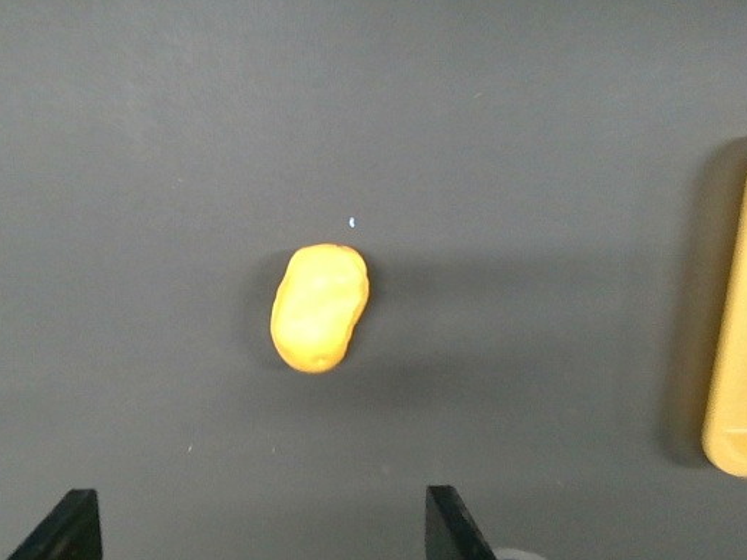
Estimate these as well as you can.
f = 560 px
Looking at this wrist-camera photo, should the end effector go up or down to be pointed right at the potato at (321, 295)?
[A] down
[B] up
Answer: B
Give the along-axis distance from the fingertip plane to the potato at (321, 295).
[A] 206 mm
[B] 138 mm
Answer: A
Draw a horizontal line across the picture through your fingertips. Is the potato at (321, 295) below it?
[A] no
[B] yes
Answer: A
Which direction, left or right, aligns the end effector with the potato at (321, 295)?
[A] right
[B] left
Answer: A
